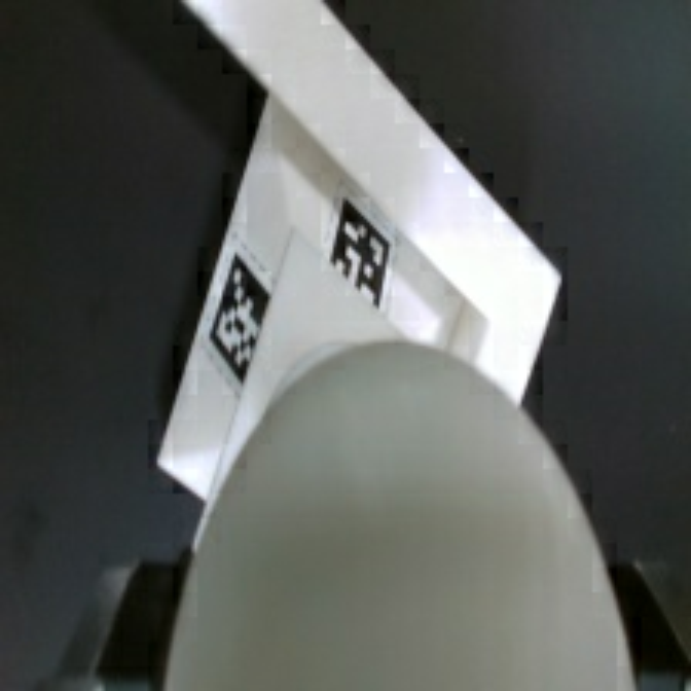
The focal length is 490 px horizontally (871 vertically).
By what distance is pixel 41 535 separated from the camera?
0.186 meters

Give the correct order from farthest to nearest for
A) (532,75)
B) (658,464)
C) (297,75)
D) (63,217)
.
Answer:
(658,464) > (532,75) > (63,217) > (297,75)

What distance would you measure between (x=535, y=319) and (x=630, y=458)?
0.087 metres

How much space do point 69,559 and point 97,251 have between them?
0.226ft

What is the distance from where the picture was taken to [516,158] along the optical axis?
198 mm

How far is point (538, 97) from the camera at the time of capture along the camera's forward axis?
19.6cm

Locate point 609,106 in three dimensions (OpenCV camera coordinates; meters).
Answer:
(0.106, -0.054, 0.201)

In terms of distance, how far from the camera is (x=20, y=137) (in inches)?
6.61

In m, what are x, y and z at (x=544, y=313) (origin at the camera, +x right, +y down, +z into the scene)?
(0.069, -0.005, 0.175)

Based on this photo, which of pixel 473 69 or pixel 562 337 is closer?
pixel 473 69

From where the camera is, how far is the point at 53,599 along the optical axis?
190mm

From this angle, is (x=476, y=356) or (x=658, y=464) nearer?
(x=476, y=356)

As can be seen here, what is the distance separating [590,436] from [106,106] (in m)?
0.211

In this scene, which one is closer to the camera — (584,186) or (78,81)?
(78,81)

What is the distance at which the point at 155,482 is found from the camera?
190 mm

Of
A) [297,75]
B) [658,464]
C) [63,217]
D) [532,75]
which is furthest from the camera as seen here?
[658,464]

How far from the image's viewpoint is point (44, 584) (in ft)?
0.617

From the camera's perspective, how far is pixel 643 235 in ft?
0.693

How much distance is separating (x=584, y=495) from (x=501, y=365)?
0.078 metres

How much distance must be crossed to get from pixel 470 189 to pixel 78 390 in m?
0.147

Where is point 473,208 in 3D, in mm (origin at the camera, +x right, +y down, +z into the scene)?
(42, -25, 165)

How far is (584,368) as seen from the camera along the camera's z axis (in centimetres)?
21.4

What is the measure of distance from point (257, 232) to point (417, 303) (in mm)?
61
